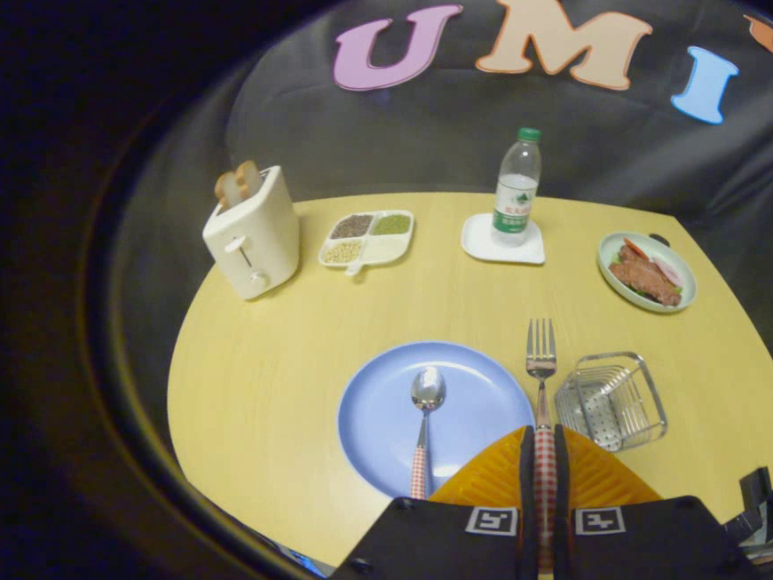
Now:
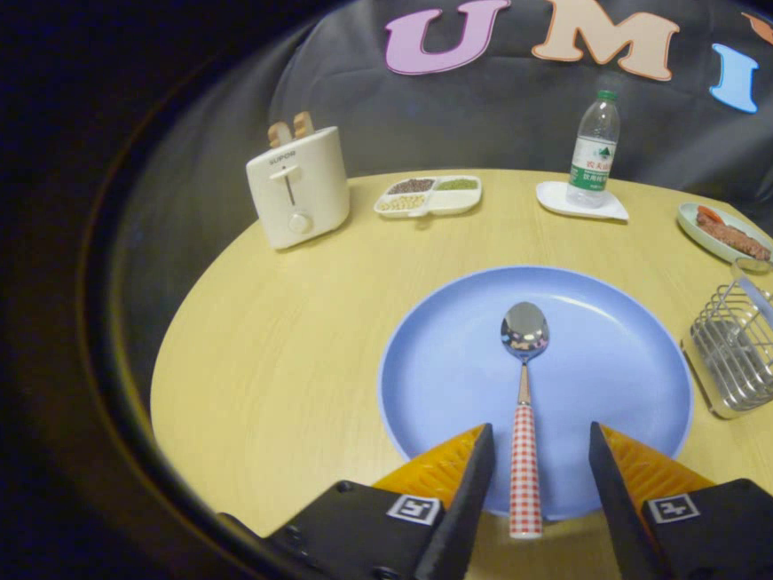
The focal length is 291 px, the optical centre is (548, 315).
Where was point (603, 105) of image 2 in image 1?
[525, 145]
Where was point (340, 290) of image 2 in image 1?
[301, 346]
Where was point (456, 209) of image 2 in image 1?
[387, 260]
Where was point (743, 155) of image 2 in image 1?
[697, 170]
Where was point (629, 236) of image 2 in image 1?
[543, 280]
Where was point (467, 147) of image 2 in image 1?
[411, 166]
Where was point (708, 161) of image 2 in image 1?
[657, 175]
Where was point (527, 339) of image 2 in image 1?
[428, 398]
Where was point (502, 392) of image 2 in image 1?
[413, 435]
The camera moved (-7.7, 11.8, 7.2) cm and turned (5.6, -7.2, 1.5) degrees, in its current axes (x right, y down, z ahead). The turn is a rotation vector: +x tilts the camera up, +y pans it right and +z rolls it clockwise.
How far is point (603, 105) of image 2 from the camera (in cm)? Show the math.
Same point in image 1: (525, 145)
Lens distortion: too large to triangulate
Depth by eye ≈ 32.3 cm
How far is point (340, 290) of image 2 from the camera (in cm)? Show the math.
Same point in image 1: (301, 346)
Lens distortion: too large to triangulate
Depth by eye ≈ 25.3 cm
